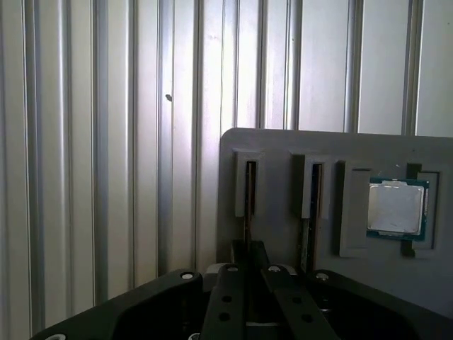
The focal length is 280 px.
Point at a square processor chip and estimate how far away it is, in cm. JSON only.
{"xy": [398, 201], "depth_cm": 16.6}
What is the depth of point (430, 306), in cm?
18.1
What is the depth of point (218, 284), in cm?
10.1
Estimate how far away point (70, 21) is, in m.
0.167
